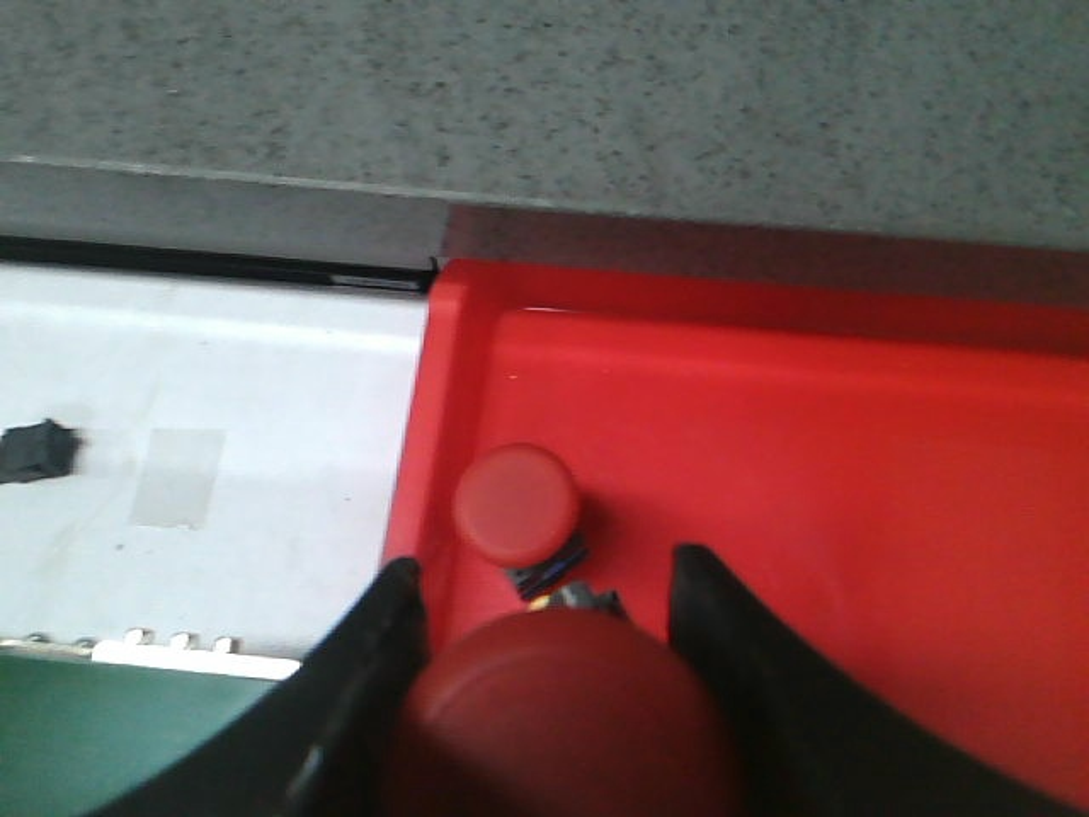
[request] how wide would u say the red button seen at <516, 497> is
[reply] Roughly 3.6 cm
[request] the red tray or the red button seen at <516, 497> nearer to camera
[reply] The red button
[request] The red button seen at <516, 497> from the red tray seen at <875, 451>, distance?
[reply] Roughly 15.8 cm
